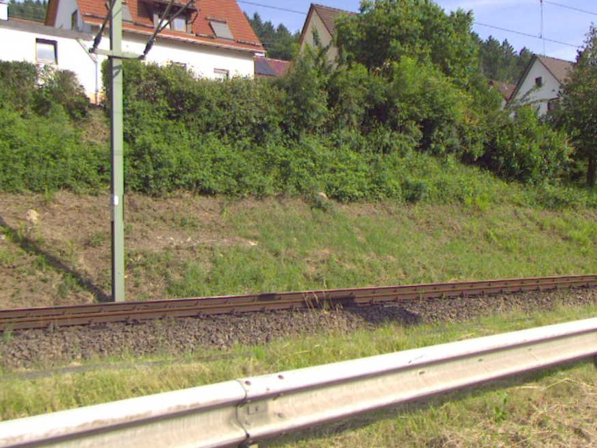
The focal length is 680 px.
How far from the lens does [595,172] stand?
3451 centimetres

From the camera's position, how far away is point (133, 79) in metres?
23.4

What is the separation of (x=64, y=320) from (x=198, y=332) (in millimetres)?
2099

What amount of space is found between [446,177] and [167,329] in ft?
64.9

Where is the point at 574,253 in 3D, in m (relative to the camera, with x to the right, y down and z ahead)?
(10.75, 1.11, 27.08)

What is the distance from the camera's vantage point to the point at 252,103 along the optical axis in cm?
2456

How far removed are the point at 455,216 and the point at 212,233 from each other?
1102 centimetres

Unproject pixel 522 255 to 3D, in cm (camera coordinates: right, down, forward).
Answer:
(823, 111, 2545)

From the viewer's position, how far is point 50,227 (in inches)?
703

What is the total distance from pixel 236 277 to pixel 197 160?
581 centimetres

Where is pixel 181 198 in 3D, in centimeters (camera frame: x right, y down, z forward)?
(-369, -78, 2125)

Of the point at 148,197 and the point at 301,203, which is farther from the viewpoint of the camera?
the point at 301,203

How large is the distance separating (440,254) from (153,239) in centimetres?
1003

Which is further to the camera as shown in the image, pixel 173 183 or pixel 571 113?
pixel 571 113

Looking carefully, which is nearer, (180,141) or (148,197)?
(148,197)

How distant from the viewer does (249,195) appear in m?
22.7

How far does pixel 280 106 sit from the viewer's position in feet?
82.2

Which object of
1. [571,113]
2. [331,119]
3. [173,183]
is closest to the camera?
[173,183]

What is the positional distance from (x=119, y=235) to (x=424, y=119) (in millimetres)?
16376

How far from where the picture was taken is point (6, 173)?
61.8 feet

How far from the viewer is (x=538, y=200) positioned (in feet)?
101

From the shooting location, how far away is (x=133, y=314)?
1104 centimetres

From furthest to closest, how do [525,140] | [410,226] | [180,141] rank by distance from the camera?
[525,140]
[410,226]
[180,141]
